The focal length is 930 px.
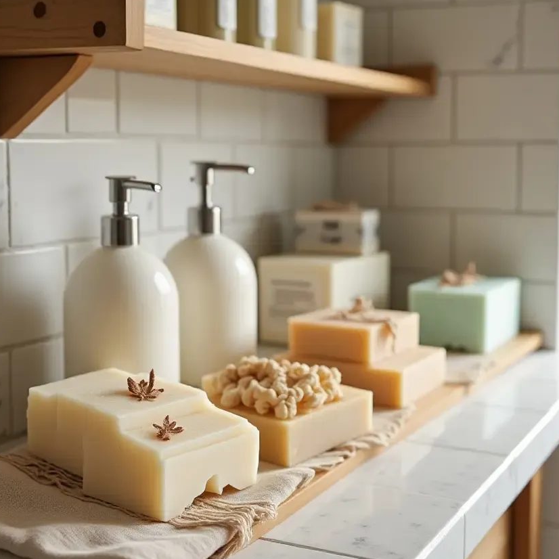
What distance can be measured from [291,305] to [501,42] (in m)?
0.59

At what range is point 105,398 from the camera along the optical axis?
0.84m

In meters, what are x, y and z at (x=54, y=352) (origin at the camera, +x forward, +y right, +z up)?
(1.11, -0.27, -0.09)

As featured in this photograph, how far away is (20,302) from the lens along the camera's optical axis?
1.05m

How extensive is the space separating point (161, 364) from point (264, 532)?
0.93 feet

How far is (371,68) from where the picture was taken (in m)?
1.73

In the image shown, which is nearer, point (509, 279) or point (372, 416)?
point (372, 416)

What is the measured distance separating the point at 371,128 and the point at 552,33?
1.20 ft

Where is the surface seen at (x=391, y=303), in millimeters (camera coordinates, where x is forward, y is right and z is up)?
(1757, 212, -45)

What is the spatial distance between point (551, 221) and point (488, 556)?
0.65 metres

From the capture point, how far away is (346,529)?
83 centimetres

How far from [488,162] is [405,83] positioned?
0.22 m

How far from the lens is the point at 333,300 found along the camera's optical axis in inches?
56.7

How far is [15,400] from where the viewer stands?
3.48 feet

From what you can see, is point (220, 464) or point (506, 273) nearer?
point (220, 464)

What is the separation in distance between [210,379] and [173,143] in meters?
0.42

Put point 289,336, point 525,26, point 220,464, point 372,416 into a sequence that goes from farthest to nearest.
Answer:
1. point 525,26
2. point 289,336
3. point 372,416
4. point 220,464

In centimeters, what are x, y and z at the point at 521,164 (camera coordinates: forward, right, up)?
(160, 42, 20)

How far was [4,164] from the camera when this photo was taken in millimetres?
1005

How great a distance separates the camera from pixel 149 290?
1.01m

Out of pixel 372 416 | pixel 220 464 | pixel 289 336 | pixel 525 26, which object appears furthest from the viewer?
pixel 525 26

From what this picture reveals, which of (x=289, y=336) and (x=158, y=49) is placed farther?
(x=289, y=336)

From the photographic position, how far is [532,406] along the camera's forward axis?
122cm
